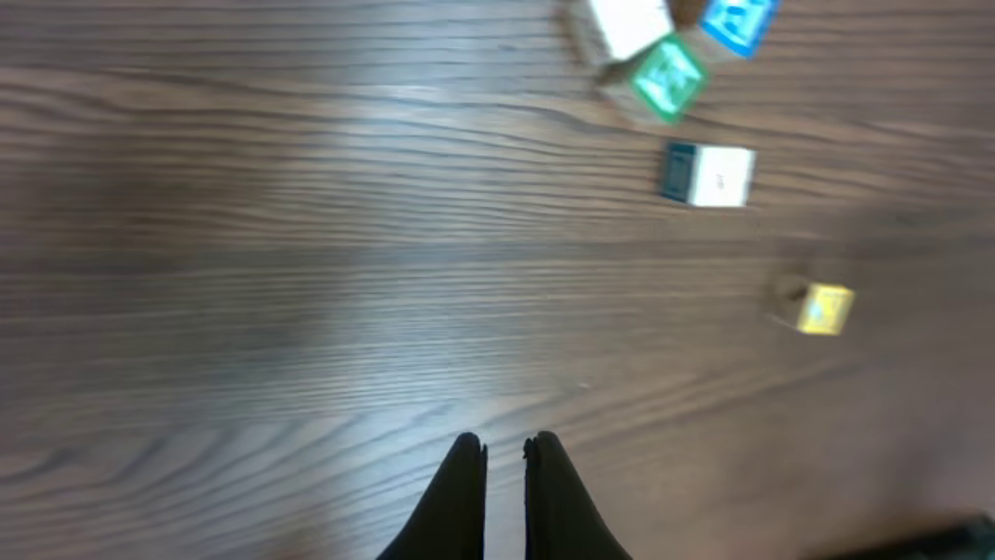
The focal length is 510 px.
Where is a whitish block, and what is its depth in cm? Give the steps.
Position in the image: (709, 170)
Edges: (664, 172), (749, 179)
Apparent span = √((749 − 664)² + (179 − 172)²) = 85 px
Actual span ≈ 4.2 cm
Distance = focal length × actual span ÷ apparent span = 510 × 4.2 ÷ 85 = 25.2 cm
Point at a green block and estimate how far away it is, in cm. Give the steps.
Position in the image: (669, 80)
Edges: (645, 103), (694, 55)
Apparent span = √((694 − 645)² + (103 − 55)²) = 69 px
Actual span ≈ 3.1 cm
Distance = focal length × actual span ÷ apparent span = 510 × 3.1 ÷ 69 = 22.9 cm
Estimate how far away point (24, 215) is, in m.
0.197
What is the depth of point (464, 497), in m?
0.069
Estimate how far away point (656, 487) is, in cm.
35.3
